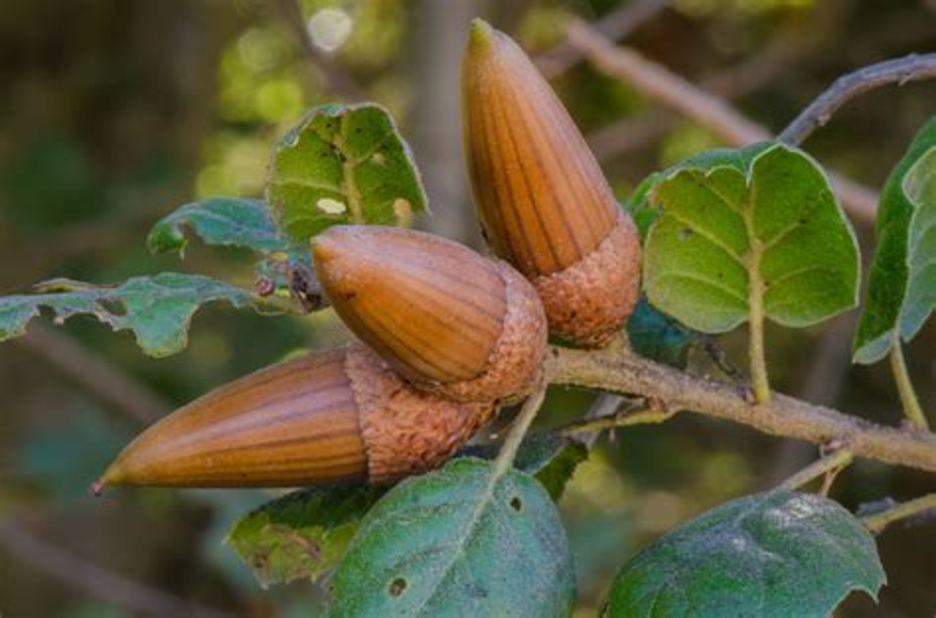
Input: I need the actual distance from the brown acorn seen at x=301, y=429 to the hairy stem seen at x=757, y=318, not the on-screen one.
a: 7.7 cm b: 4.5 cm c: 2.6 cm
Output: b
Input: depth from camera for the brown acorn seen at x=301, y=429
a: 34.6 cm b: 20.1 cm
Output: b
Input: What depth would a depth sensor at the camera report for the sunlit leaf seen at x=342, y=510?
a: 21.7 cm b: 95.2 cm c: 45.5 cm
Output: a
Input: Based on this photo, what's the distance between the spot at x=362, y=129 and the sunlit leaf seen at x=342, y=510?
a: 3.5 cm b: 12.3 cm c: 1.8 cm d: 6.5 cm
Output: a
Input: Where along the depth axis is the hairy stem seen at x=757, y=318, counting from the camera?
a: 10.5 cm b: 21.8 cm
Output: b
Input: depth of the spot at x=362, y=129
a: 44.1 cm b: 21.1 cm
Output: b
